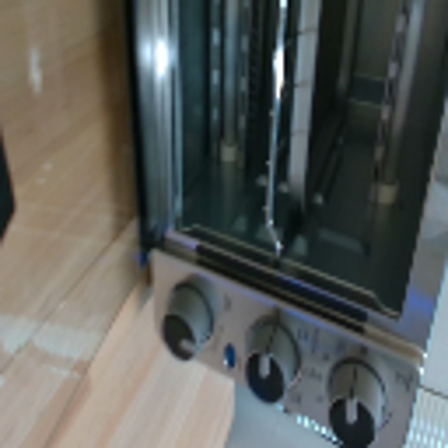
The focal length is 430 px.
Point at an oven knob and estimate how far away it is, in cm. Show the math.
Pixel: (274, 362)
Endpoints: (250, 360), (299, 360)
Size in the image = 299 − 250 = 49 px
True size ≈ 3.4 cm
Depth = focal length × true size ÷ size in the image = 430 × 3.4 ÷ 49 = 29.8 cm
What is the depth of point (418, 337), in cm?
27.7
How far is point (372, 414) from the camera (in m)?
0.275
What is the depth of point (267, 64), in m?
0.360
